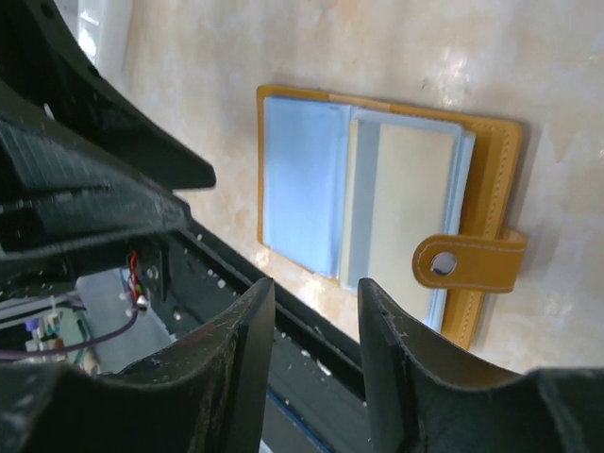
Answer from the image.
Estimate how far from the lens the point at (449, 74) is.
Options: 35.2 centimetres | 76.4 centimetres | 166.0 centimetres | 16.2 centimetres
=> 16.2 centimetres
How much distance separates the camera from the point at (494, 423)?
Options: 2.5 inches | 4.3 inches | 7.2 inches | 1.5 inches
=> 1.5 inches
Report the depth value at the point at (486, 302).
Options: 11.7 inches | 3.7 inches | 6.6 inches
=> 6.6 inches
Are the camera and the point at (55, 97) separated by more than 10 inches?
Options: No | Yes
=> No
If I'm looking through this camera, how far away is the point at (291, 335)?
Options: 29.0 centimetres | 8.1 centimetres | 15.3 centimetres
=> 29.0 centimetres
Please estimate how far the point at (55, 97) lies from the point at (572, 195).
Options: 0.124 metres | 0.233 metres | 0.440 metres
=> 0.233 metres
